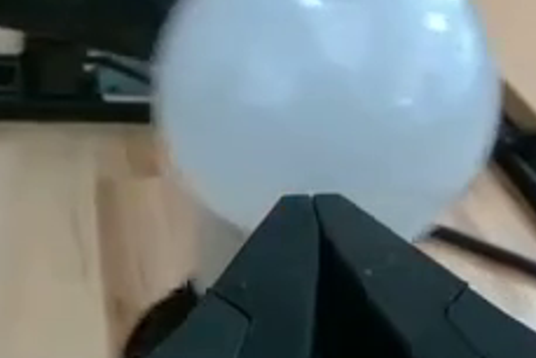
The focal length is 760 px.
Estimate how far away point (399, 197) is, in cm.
12.4
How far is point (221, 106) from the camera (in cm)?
12.0
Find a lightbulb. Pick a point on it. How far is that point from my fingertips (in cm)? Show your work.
Where the fingertips would meet: at (330, 227), depth ≈ 10.9 cm
Lightbulb: at (326, 87), depth ≈ 11.8 cm
Forward = object depth - fingertip depth = 11.8 - 10.9 = 0.9 cm
Right of the fingertips ≈ 0.0 cm
Down from the fingertips ≈ -2.0 cm
Straight-line distance = √(forward² + right² + down²) = √(0.9² + 0.0² + (-2.0)²) = 2.2 cm
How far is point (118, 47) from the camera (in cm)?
17.5
